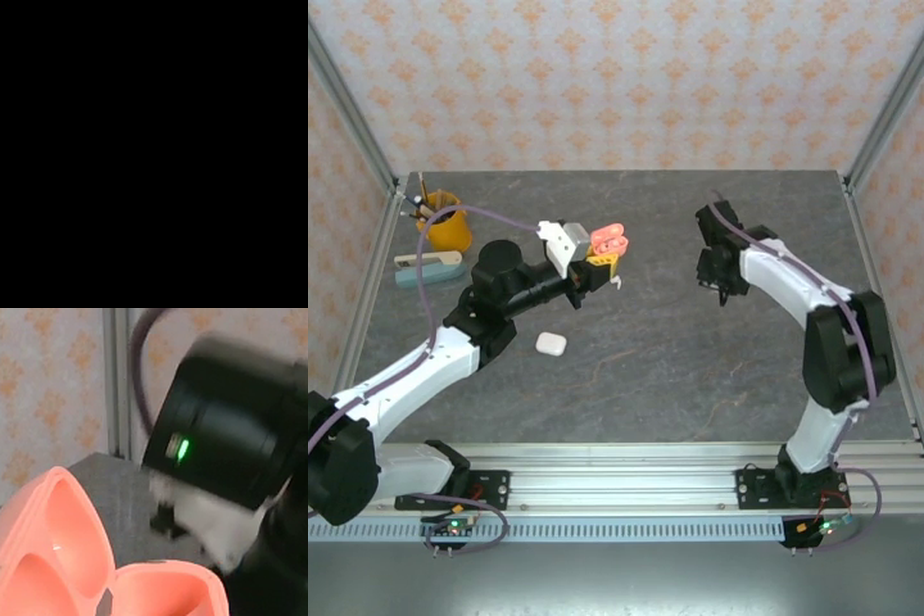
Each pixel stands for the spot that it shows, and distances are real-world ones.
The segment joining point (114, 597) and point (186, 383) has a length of 167 mm.
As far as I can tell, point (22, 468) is 751 mm from the camera.
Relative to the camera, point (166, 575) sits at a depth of 100 mm.
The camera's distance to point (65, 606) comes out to 73 mm.
